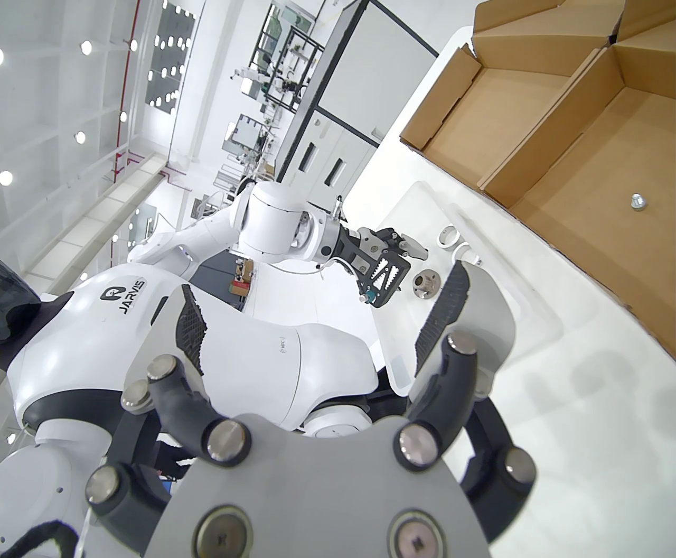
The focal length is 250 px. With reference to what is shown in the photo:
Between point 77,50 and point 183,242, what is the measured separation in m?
5.58

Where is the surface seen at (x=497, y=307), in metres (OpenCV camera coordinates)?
(0.056, 0.012, 0.078)

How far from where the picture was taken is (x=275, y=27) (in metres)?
4.42

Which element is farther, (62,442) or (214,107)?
(214,107)

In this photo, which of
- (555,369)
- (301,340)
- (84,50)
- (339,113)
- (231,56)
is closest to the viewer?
(555,369)

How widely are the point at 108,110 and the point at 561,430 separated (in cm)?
679.5

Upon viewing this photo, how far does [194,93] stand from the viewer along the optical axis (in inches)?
192.21

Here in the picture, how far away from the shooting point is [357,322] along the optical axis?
6.220ft

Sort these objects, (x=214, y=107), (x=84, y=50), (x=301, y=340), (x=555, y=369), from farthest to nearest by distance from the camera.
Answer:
(x=214, y=107)
(x=84, y=50)
(x=301, y=340)
(x=555, y=369)

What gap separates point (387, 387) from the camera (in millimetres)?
563

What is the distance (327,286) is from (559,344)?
235.6 centimetres

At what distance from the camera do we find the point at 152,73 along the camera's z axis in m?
4.63

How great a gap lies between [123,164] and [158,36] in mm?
2586

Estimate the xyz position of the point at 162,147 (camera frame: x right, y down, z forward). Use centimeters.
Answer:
(-348.6, -267.5, 542.8)

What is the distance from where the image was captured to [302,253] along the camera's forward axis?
1.230 feet

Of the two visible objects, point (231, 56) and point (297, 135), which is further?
point (231, 56)

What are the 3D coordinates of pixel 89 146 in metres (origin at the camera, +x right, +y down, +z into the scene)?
(-4.298, -2.298, 4.491)

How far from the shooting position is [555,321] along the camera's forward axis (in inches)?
10.90

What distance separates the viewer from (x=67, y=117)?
3833 millimetres

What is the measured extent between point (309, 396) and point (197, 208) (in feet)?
20.57

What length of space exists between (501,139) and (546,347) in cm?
34.7

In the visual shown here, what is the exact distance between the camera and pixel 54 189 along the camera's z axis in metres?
4.08

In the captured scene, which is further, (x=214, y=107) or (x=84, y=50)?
(x=214, y=107)
